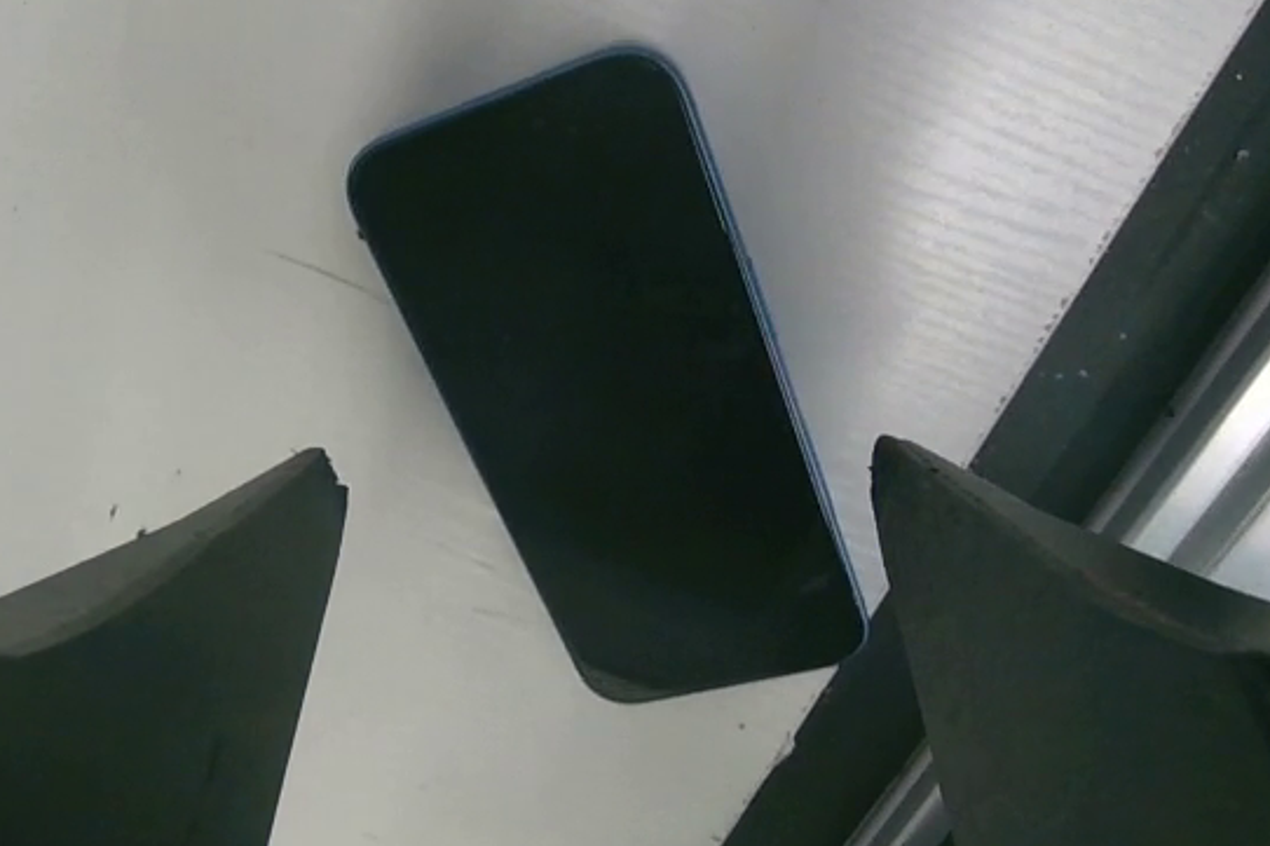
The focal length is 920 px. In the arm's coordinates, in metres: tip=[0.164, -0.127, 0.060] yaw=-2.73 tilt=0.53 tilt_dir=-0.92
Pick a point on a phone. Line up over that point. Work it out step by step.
Phone: at (547, 226)
Where the gripper would land: (637, 365)
Error right in the picture ≈ -0.018 m
Error up in the picture ≈ 0.030 m
Picture right, in the arm's axes = (cos(yaw), sin(yaw)) = (cos(-2.73), sin(-2.73)) = (-0.916, -0.400)
Picture up, in the arm's axes = (-sin(yaw), cos(yaw)) = (0.400, -0.916)
Move = error right · picture right + error up · picture up = -0.018 · (-0.916, -0.400) + 0.030 · (0.400, -0.916) = (0.028, -0.020) m
New position = tip + move = (0.164, -0.127) + (0.028, -0.020) = (0.192, -0.147) m
Distance to move = √(0.028² + (-0.020)²) = 0.034 m
Lined up before the move (within 0.02 m)? 0.034 ≥ 0.02, so no
